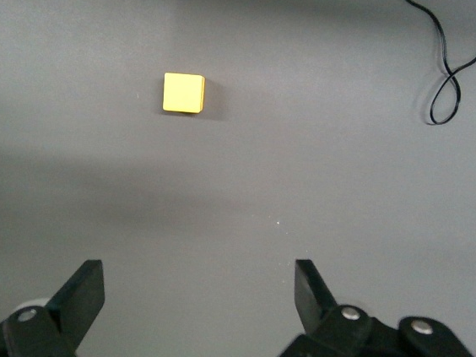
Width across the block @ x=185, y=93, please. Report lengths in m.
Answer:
roughly 0.06 meters
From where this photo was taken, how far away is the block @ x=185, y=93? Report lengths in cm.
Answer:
roughly 44 centimeters
